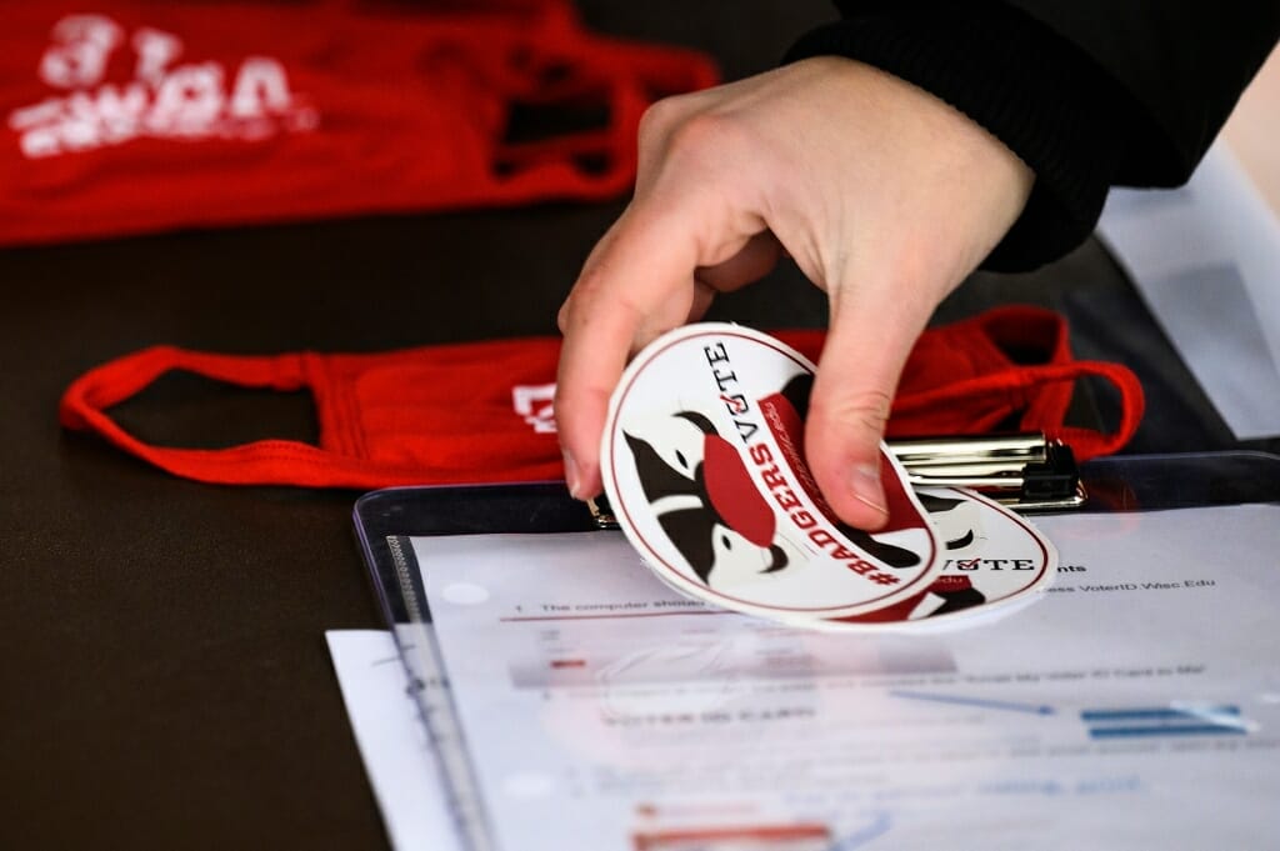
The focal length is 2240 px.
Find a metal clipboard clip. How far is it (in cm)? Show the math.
Position in the image: (978, 471)
Endpoints: (586, 506), (1078, 467)
Size in pixels = √((1078 − 586)² + (506 − 467)²) = 494 px
Physical size ≈ 11.7 cm
Depth = focal length × physical size ÷ size in pixels = 2240 × 11.7 ÷ 494 = 53.1 cm
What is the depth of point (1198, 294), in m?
0.638
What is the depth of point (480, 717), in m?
0.450
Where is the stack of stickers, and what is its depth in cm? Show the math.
Position in the image: (774, 511)
Endpoints: (611, 411), (1015, 606)
Size in pixels = √((1015 − 611)² + (606 − 411)²) = 449 px
Physical size ≈ 9.9 cm
Depth = focal length × physical size ÷ size in pixels = 2240 × 9.9 ÷ 449 = 49.4 cm
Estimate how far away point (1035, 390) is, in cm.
57.1
